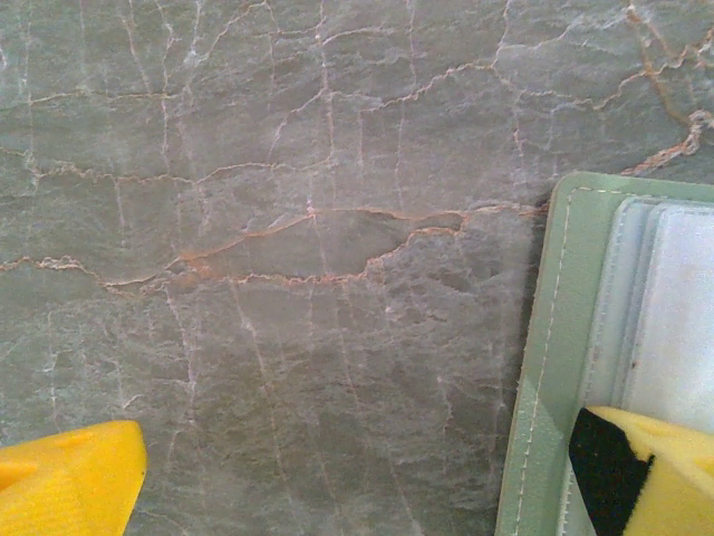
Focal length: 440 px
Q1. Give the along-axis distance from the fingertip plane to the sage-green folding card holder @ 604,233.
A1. 2.3 cm.

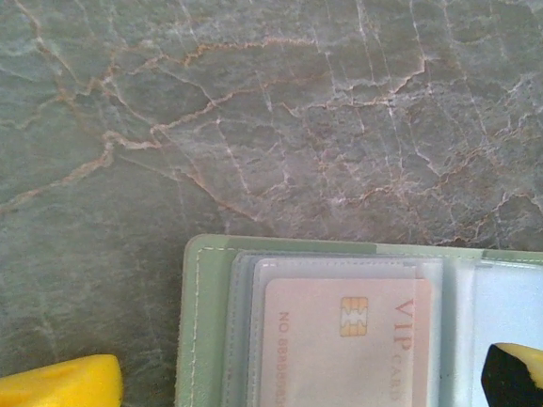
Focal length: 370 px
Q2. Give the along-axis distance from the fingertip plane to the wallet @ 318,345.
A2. 0.9 cm.

